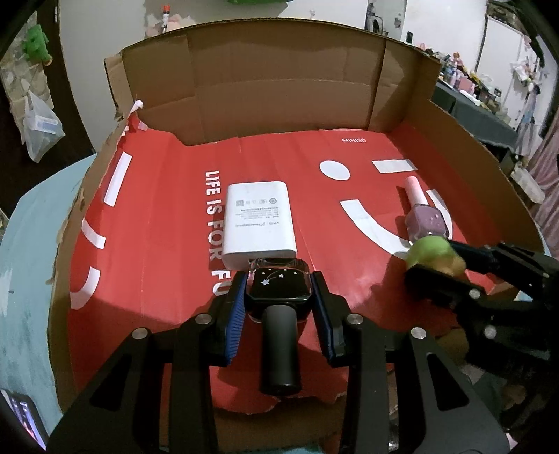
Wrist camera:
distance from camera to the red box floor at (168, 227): 0.149 m
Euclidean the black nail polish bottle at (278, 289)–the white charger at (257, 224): 0.045 m
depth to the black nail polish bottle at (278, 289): 0.103 m
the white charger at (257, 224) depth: 0.131 m
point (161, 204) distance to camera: 0.155 m
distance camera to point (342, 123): 0.246 m
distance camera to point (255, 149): 0.219 m
